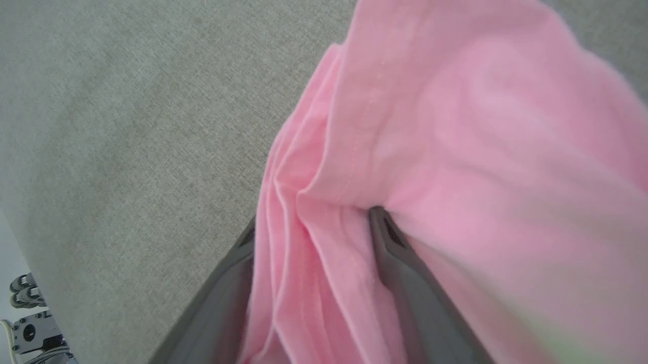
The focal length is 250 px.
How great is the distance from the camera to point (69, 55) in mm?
190

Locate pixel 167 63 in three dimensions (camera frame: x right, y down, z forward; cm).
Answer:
(-9.7, -8.6, 15.2)

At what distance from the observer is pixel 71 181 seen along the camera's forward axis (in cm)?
15.2

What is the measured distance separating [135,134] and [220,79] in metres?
0.060

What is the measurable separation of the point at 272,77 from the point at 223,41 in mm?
46

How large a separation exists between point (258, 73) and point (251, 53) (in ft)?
0.050

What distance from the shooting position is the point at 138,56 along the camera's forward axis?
0.160m

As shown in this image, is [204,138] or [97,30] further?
[97,30]

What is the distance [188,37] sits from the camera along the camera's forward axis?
155 millimetres

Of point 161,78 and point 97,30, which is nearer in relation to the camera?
point 161,78

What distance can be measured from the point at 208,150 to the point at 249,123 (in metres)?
0.026

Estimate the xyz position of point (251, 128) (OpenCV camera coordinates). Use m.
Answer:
(-0.037, -0.037, 0.126)

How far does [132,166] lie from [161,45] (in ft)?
0.278

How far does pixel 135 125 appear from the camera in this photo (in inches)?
5.70

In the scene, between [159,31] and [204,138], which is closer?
[204,138]

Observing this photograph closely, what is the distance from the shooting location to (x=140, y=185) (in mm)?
135

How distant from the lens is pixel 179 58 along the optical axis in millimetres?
150

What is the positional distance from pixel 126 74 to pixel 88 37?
0.083 meters

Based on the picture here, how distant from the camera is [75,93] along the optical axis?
17.1cm

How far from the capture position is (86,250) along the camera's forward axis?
135mm

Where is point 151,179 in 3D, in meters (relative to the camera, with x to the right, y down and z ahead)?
(-0.093, -0.012, 0.133)
